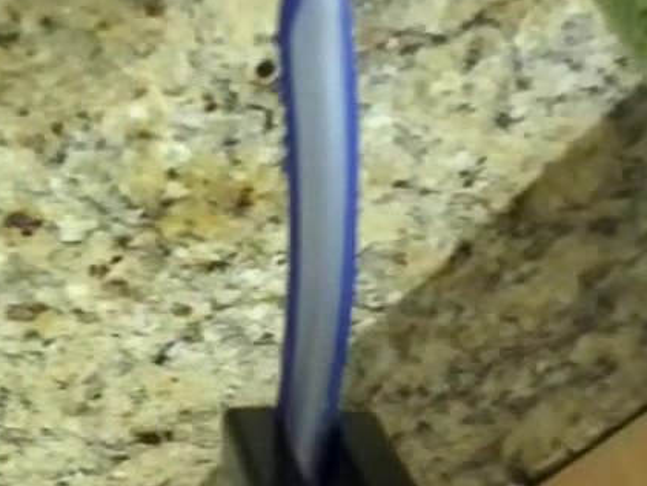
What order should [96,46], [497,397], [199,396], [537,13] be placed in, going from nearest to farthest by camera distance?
[96,46]
[537,13]
[497,397]
[199,396]

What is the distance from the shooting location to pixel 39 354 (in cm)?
34.2

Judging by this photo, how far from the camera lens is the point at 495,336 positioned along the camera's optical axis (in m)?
0.335

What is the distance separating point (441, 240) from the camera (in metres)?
0.348

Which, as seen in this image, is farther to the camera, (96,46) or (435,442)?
(435,442)

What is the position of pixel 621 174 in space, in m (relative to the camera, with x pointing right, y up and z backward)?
(0.076, 0.017, -0.320)

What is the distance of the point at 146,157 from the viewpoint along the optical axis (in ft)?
0.971

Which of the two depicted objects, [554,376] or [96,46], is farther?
[554,376]

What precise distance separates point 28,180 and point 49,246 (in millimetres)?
25

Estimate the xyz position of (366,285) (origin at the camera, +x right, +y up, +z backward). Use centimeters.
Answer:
(1.2, -1.3, -35.6)

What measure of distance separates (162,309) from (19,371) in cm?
5.2

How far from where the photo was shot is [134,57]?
10.77 inches

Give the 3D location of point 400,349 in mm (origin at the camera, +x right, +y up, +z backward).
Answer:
(23, -33, -359)

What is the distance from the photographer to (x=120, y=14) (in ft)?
0.867

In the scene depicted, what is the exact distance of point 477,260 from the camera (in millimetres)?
348

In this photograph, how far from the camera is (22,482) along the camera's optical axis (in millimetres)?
390

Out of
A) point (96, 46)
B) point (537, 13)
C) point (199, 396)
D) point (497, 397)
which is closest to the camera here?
point (96, 46)

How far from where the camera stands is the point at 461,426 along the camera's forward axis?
0.335 metres

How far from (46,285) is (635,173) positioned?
6.35 inches

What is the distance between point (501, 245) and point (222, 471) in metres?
0.138

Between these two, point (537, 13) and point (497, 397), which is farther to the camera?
point (497, 397)

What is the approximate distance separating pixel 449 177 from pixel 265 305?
0.219 ft

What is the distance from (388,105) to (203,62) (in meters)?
0.052
